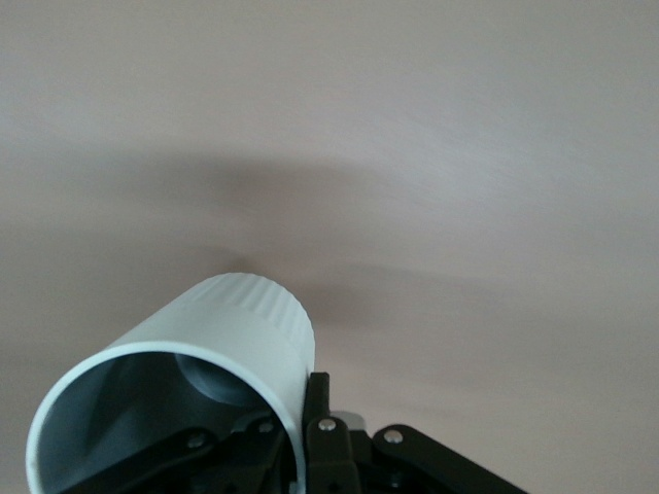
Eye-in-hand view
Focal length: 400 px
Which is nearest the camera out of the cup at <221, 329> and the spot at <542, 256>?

the cup at <221, 329>

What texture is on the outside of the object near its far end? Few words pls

Fine ridges around the edge

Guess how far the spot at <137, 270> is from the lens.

26.6 centimeters

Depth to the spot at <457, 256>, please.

25.7 centimeters

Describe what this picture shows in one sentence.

A black gripper has its fingers on the wall of a white, hollow, cup-like cylinder, one inside and one outside, against a plain greyish-beige surface with soft shadows.

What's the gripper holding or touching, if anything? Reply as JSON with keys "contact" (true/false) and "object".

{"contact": true, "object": "white hollow cylinder, like a cup or cap"}

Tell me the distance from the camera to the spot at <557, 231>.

25.1 centimeters

